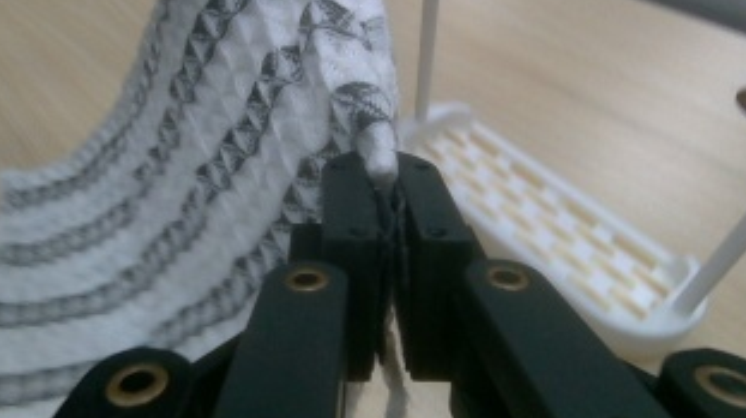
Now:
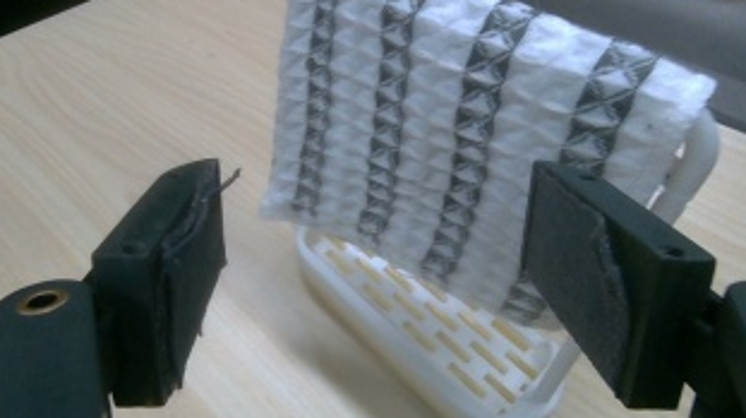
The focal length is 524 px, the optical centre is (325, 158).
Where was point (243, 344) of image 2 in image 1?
hidden
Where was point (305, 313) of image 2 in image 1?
hidden
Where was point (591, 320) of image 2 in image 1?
on the gripper
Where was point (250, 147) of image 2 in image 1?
hidden
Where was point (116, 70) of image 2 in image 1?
out of view
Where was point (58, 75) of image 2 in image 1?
out of view
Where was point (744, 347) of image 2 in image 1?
on the gripper
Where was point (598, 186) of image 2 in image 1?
on the gripper
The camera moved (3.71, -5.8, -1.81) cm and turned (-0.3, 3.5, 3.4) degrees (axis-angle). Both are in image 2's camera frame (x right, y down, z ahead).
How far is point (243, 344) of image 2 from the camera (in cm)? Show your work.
Match in image 1: hidden, so can't triangulate
Depth ≈ 28.8 cm
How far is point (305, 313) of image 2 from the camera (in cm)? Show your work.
Match in image 1: hidden, so can't triangulate
Depth ≈ 30.1 cm
